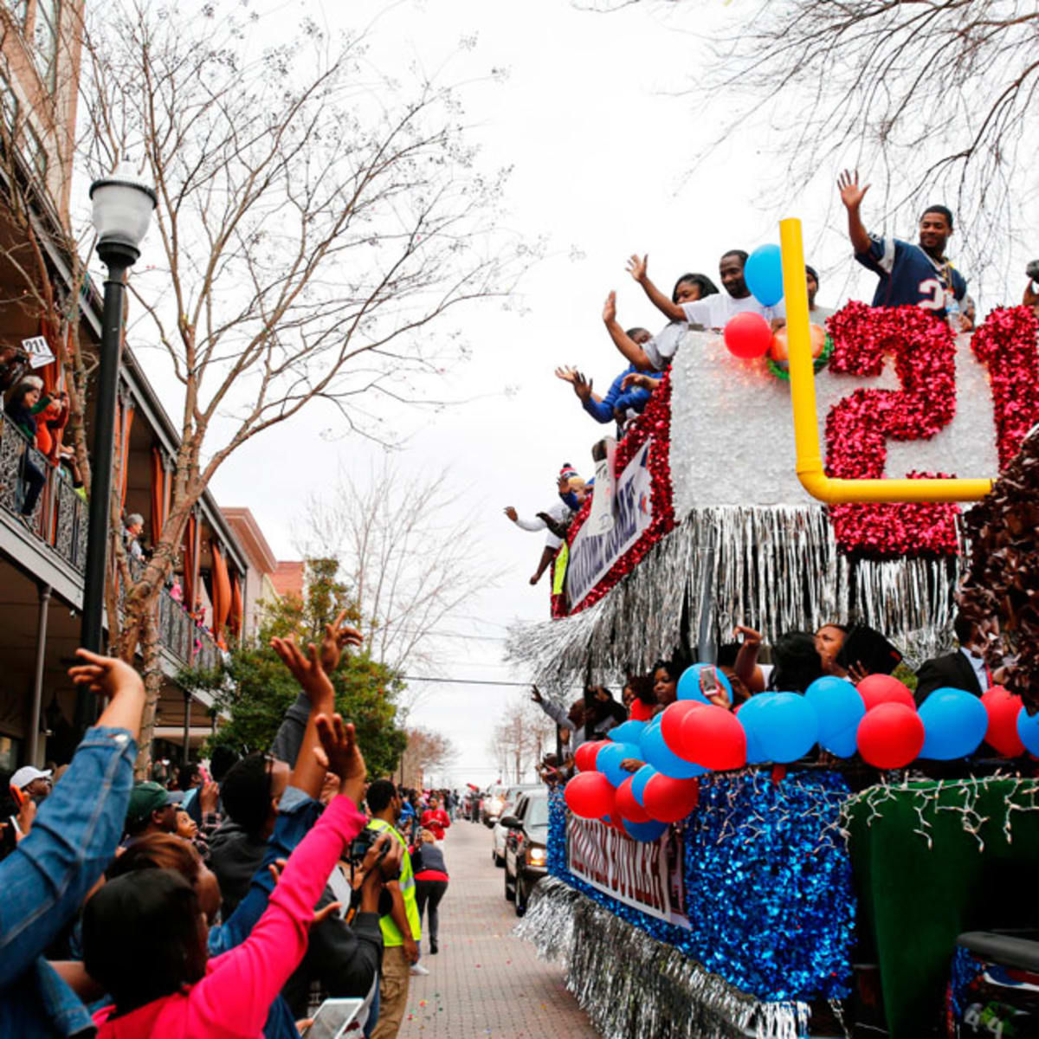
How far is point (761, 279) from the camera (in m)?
6.652
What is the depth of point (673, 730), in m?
5.484
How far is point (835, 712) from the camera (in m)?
5.316
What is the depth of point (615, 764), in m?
7.305
